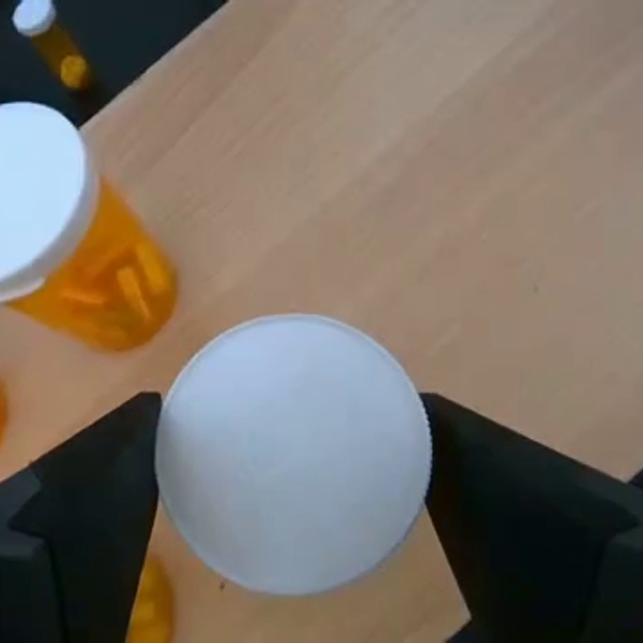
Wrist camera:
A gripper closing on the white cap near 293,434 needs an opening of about 42 mm.
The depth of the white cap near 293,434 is 88 mm.
